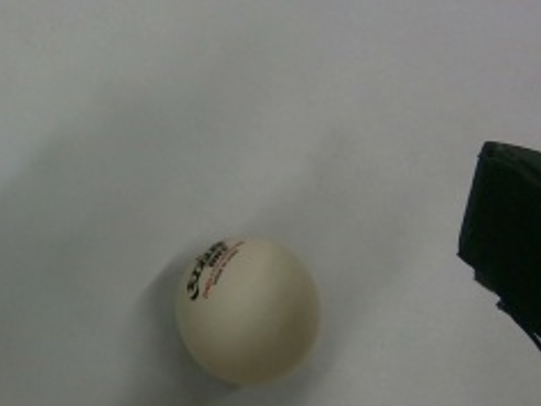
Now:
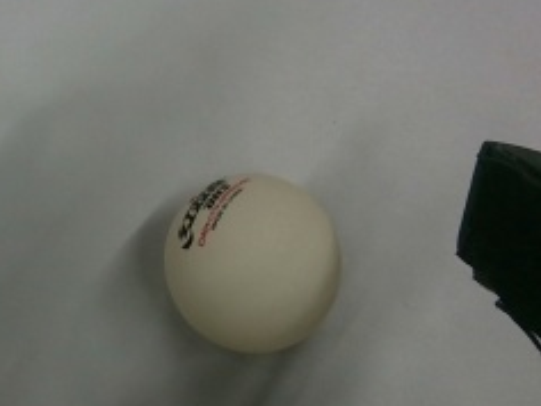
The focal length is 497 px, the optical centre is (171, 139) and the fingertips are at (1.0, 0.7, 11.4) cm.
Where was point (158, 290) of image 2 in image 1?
[171, 338]
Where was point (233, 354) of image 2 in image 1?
[236, 388]
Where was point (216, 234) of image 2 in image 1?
[217, 288]
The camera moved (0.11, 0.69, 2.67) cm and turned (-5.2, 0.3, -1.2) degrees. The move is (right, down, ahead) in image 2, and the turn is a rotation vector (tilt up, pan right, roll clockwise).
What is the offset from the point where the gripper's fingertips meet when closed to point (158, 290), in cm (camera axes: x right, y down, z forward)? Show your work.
In image 1: (171, 338)
Lens distortion: small
Corrected for the turn = (171, 338) rotated by (5.2, -0.3, 1.2) degrees = (165, 287)
Shift in x = 165 - 158 = 7 px, too small to triangulate
Depth ≈ 13.2 cm
Right of the camera = (x - centre x) · depth / focal length = (158 - 171) · 13.2 / 497 = -0.3 cm
Down from the camera = (y - centre y) · depth / focal length = (290 - 139) · 13.2 / 497 = 4.0 cm
From the fingertips = (right, down, depth) - fingertips = (-0.3, 4.0, 13.2) - (1.0, 0.7, 11.4) = (-1.3, 3.3, 1.8) cm
If I closed now, would that point be between the fingertips? no
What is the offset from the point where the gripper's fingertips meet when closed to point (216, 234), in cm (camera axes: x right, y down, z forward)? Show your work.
In image 1: (217, 288)
Lens distortion: small
Corrected for the turn = (217, 288) rotated by (5.2, -0.3, 1.2) degrees = (211, 241)
Shift in y = 241 - 234 = 7 px, too small to triangulate
Depth ≈ 10.1 cm
Right of the camera = (x - centre x) · depth / focal length = (216 - 171) · 10.1 / 497 = 0.9 cm
Down from the camera = (y - centre y) · depth / focal length = (234 - 139) · 10.1 / 497 = 1.9 cm
From the fingertips = (right, down, depth) - fingertips = (0.9, 1.9, 10.1) - (1.0, 0.7, 11.4) = (-0.1, 1.2, -1.3) cm
If I closed now, would that point be between the fingertips? yes
